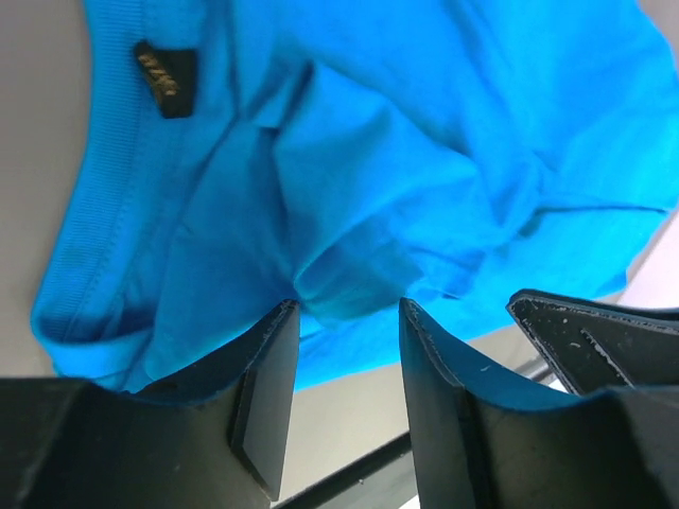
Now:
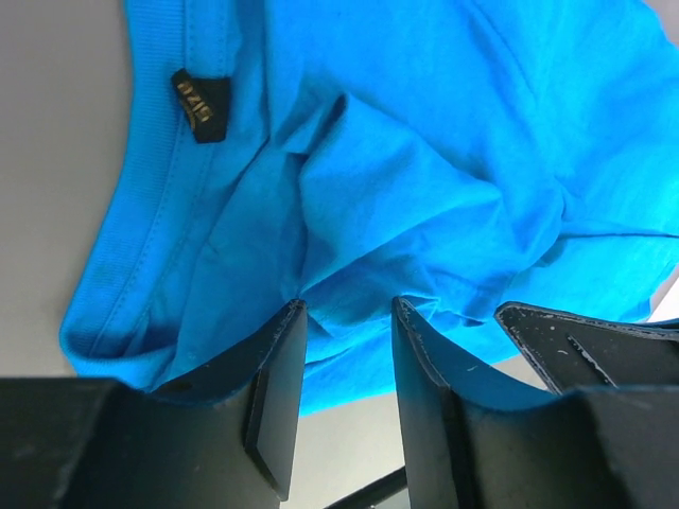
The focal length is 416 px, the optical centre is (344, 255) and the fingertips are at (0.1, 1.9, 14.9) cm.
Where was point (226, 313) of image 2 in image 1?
[205, 293]
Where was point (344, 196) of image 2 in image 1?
[321, 171]
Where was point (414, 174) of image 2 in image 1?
[391, 147]
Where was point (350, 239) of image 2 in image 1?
[330, 215]
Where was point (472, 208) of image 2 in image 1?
[450, 182]
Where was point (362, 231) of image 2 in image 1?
[341, 207]
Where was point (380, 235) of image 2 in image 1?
[359, 212]
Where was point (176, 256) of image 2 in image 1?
[149, 236]
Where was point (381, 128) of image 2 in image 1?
[355, 100]
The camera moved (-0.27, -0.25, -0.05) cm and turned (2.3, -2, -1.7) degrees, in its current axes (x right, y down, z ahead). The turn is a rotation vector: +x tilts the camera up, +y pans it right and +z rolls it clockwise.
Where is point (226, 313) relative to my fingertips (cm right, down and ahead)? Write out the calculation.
Match in image 1: (205, 293)
Lens distortion: small
With the camera's turn undone = (205, 293) rotated by (-2.3, 2, 1.7) degrees = (219, 305)
Disparity in y = 305 - 313 = -8 px, too small to triangulate
Depth by eye ~ 14.1 cm
Right of the camera = (x - centre x) * depth / focal length = (226 - 344) * 14.1 / 416 = -4.0 cm
Down from the camera = (y - centre y) * depth / focal length = (313 - 255) * 14.1 / 416 = 2.0 cm
From the fingertips = (right, down, depth) - fingertips = (-4.0, 2.0, 14.1) - (0.1, 1.9, 14.9) = (-4.1, 0.1, -0.8) cm
Would the fingertips close on that exact spot? maybe
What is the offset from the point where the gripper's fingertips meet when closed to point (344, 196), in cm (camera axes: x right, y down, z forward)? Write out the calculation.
Match in image 1: (321, 171)
Lens distortion: small
With the camera's turn undone = (321, 171) rotated by (-2.3, 2, 1.7) degrees = (338, 188)
Disparity in y = 188 - 196 = -8 px, too small to triangulate
Depth by eye ~ 13.7 cm
Right of the camera = (x - centre x) * depth / focal length = (344 - 344) * 13.7 / 416 = 0.0 cm
Down from the camera = (y - centre y) * depth / focal length = (196 - 255) * 13.7 / 416 = -1.9 cm
From the fingertips = (right, down, depth) - fingertips = (0.0, -1.9, 13.7) - (0.1, 1.9, 14.9) = (-0.1, -3.8, -1.2) cm
Would the fingertips close on that exact spot? no
